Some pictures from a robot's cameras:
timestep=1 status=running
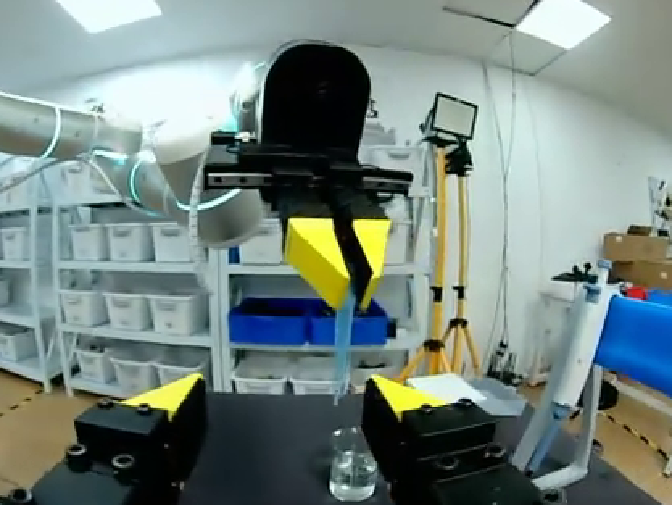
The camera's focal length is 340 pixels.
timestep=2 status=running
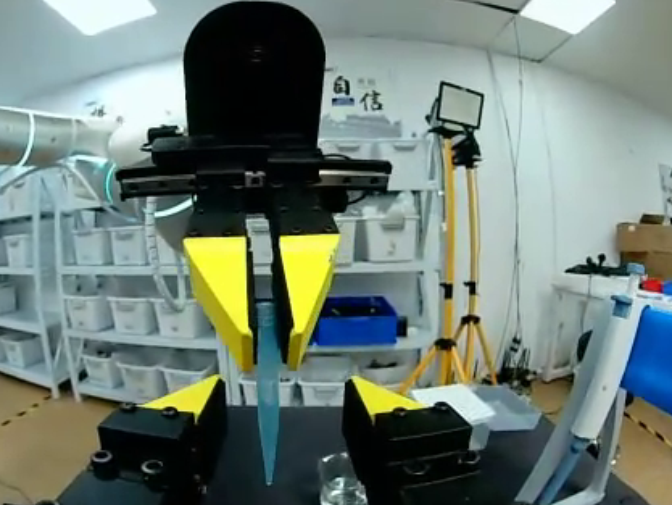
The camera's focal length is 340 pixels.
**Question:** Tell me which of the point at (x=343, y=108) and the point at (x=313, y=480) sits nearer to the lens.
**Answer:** point at (x=313, y=480)

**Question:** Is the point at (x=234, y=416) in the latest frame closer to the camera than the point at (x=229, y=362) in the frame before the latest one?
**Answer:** Yes.

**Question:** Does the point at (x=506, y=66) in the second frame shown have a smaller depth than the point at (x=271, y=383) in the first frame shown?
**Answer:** No.

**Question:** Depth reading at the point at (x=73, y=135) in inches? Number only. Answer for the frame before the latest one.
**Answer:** 17.4

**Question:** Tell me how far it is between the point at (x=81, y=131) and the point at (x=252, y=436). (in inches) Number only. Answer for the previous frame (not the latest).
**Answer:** 24.3

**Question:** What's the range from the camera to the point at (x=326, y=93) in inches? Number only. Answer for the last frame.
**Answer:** 88.1

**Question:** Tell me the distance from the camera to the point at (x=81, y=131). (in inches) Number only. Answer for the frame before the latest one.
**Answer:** 18.0

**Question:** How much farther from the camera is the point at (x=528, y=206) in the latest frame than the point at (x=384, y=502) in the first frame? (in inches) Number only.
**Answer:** 78.6

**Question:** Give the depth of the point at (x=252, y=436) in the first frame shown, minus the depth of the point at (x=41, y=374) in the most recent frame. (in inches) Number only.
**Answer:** -47.7

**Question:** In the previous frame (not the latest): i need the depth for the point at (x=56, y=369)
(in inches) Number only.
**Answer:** 69.2

